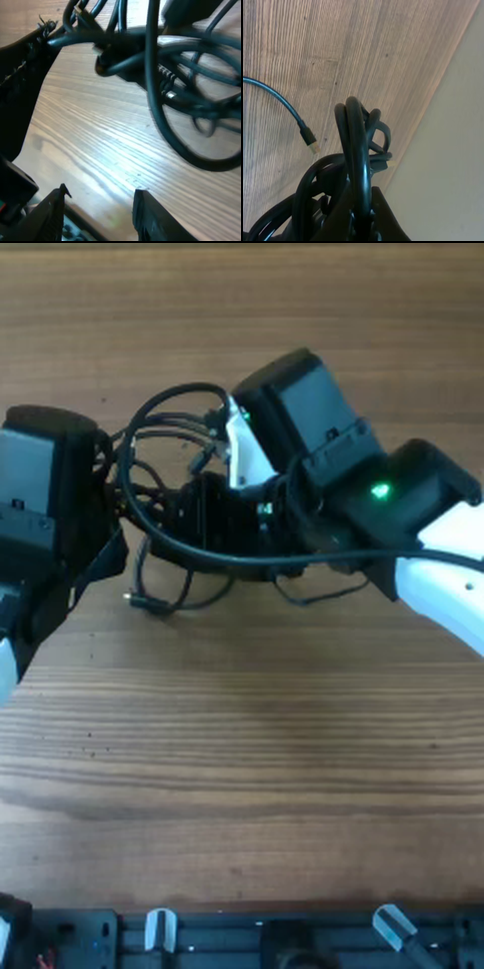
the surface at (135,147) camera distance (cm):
33.1
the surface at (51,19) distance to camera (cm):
41.0
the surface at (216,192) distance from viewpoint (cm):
26.6
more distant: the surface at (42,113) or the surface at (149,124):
surface at (42,113)
